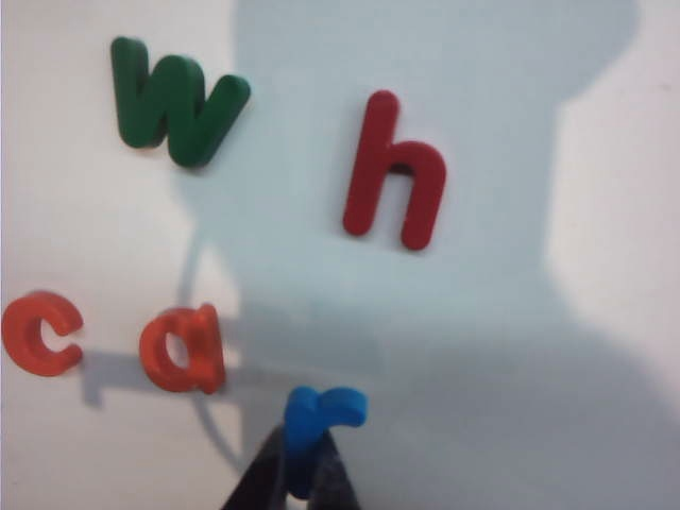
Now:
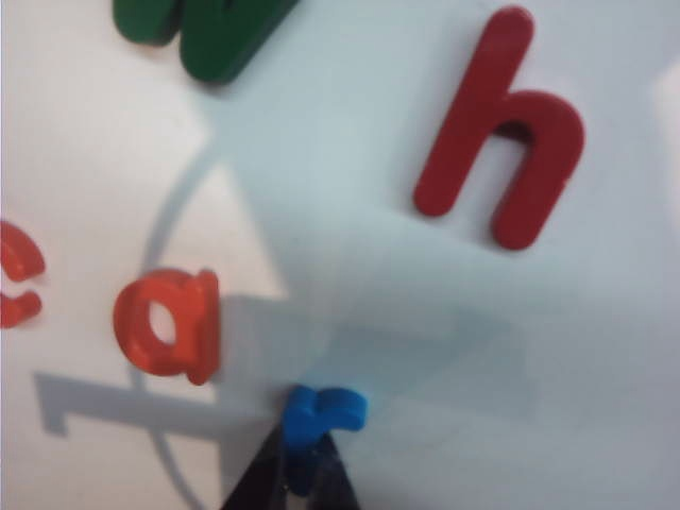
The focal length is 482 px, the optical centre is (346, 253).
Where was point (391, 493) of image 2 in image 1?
[374, 462]
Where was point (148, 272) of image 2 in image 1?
[161, 313]
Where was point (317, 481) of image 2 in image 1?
on the gripper
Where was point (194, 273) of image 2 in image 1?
[197, 308]
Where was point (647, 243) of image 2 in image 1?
[510, 232]
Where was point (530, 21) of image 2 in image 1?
[395, 98]
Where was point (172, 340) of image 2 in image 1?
[186, 363]
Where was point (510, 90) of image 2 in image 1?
[393, 143]
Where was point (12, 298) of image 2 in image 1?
[57, 352]
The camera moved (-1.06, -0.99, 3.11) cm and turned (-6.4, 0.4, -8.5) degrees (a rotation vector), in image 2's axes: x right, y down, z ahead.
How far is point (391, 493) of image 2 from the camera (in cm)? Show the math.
In image 1: (374, 462)
Lens distortion: small
Without the rotation = (374, 462) rotated by (6.4, -0.4, 8.5) degrees = (344, 402)
Shift in y = 402 - 493 = -91 px
Pixels from centre = 402 - 253 = 149 px
Depth = (focal length * move down - pixels from centre * move ahead) / shift = (482 * (-0.99) - 149 * 3.11) / (-91) = (-477.18 - 463.39) / (-91) = -940.57 / (-91) = 10.3 cm
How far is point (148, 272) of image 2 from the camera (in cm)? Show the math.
In image 1: (161, 313)
Lens distortion: small
Without the rotation = (161, 313) rotated by (6.4, -0.4, 8.5) degrees = (155, 231)
Shift in y = 231 - 272 = -41 px
Pixels from centre = 231 - 253 = -22 px
Depth = (focal length * move down - pixels from centre * move ahead) / shift = (482 * (-0.99) - (-22) * 3.11) / (-41) = (-477.18 - (-68.42)) / (-41) = -408.76 / (-41) = 10.0 cm
